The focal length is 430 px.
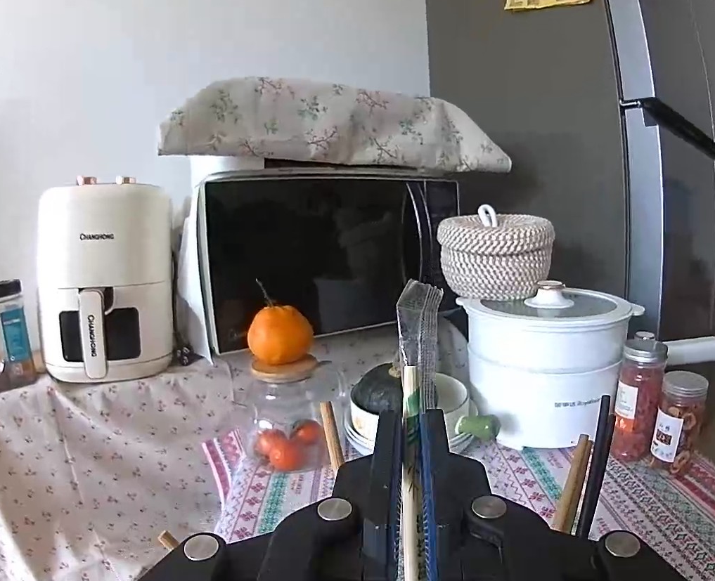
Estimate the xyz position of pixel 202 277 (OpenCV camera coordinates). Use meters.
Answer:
(-0.223, -0.021, 0.594)

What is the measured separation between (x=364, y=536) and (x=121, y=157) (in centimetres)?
90.6

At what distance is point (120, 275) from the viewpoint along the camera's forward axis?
0.566m

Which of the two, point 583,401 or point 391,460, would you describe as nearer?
point 391,460

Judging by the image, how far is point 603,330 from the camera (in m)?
0.447

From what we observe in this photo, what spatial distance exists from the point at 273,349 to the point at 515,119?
0.713 metres

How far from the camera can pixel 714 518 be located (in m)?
0.283

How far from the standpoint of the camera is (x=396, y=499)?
82 mm

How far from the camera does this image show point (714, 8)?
0.856 m

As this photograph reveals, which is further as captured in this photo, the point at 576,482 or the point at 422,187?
the point at 422,187

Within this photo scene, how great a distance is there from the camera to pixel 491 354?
516 mm

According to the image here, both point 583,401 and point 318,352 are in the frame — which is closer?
point 583,401

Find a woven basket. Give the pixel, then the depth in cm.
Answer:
(496, 253), 54.3 cm

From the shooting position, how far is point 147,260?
60.6 cm

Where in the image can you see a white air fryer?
(105, 282)

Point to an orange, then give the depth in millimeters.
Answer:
[279,336], 510 millimeters

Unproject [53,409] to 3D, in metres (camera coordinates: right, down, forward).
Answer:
(-0.458, 0.165, 0.506)

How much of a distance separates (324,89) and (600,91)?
50.5 centimetres

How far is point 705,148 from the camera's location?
74.5 centimetres

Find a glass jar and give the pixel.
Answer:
[290, 422]

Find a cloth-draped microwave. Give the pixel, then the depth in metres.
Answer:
(327, 253), 0.670 metres

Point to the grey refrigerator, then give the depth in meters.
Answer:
(566,85), 0.716 meters

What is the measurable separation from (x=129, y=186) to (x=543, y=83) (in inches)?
31.20
